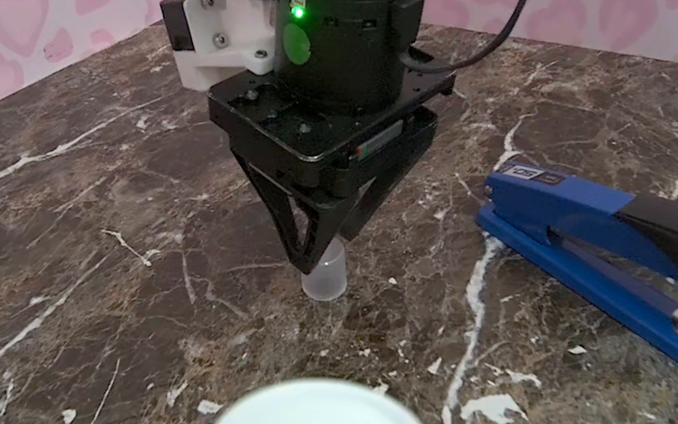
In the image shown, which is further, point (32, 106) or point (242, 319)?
point (32, 106)

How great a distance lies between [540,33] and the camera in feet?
2.124

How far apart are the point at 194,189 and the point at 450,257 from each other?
189mm

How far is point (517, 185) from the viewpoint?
0.337m

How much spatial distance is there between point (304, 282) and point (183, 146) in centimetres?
19.7

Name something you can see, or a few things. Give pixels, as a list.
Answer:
- blue stapler (621, 255)

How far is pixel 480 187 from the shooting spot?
1.320 feet

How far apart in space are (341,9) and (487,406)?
0.578 feet

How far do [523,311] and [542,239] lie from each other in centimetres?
4.5

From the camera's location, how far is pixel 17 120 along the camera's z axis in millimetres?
516

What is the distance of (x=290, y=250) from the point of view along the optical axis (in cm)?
30.4

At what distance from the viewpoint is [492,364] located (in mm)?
290

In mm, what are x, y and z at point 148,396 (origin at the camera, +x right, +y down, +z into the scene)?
(-94, 85, 283)

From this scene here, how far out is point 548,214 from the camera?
32.8 centimetres

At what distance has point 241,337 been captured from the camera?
0.309 meters

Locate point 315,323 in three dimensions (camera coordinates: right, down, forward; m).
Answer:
(-0.014, 0.056, 0.314)

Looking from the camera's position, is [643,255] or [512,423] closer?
[512,423]

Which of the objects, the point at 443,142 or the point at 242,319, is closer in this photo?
the point at 242,319
